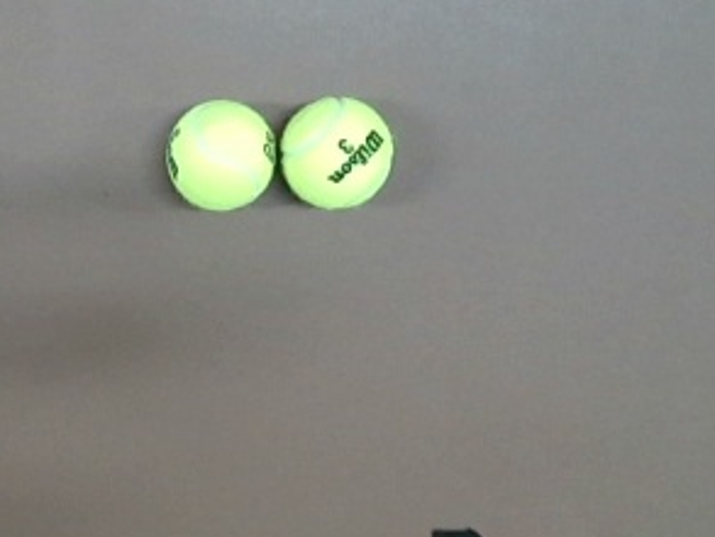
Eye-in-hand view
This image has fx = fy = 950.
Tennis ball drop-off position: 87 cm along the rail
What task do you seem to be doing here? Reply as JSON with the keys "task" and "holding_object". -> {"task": "possibly approaching tennis balls to pick one up", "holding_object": null}
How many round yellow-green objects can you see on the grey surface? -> I can see two of them.
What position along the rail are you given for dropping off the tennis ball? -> The drop-off position is 87 cm along the rail.
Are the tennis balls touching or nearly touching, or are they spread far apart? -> They are side by side, touching or nearly touching.
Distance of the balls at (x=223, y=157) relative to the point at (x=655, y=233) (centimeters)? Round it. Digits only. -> 30
